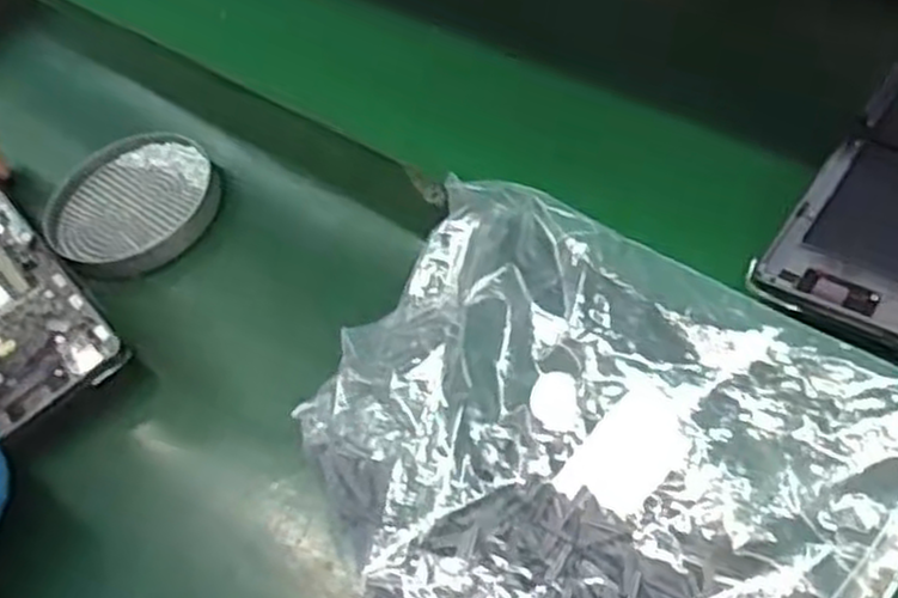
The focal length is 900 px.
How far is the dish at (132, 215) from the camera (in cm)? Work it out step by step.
Endpoints: (46, 206), (220, 206)
Real span ~ 11.9 cm
Span in pixels = 220 - 46 = 174 px
Depth = focal length * real span / span in pixels = 900 * 11.9 / 174 = 61.6 cm
